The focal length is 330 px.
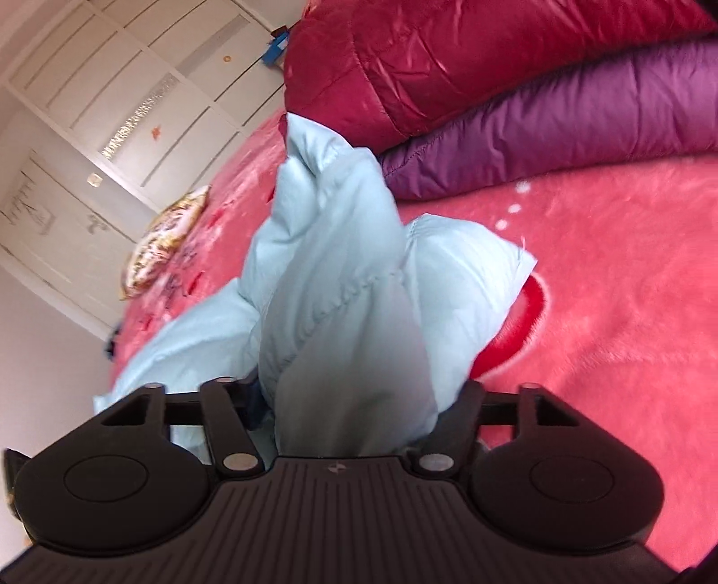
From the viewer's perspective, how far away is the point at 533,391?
86 millimetres

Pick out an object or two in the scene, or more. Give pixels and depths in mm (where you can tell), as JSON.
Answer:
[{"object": "white wardrobe", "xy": [135, 90], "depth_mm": 1543}, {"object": "patterned pillow", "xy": [166, 238]}, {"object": "maroon jacket", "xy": [449, 59]}, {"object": "purple jacket", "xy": [561, 130]}]

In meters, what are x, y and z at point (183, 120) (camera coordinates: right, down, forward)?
(-1.179, -1.215, 1.775)

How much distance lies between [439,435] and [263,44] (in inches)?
109.26

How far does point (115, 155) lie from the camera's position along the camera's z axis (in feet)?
5.283

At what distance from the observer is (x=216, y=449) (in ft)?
0.206

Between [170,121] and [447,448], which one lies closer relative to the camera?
[447,448]

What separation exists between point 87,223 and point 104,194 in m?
0.260

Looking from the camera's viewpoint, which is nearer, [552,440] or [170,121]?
[552,440]

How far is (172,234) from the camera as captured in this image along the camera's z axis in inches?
31.40

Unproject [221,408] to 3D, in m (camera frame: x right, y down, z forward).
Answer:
(-0.037, 0.028, 0.080)

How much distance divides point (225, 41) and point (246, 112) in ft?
2.138

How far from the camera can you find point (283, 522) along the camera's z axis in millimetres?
44

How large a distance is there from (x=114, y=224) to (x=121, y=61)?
4.097 feet

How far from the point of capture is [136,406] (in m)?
0.076

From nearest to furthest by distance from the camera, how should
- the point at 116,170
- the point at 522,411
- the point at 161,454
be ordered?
the point at 161,454 → the point at 522,411 → the point at 116,170

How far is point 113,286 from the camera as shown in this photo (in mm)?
2107

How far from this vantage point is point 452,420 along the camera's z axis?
0.076 m
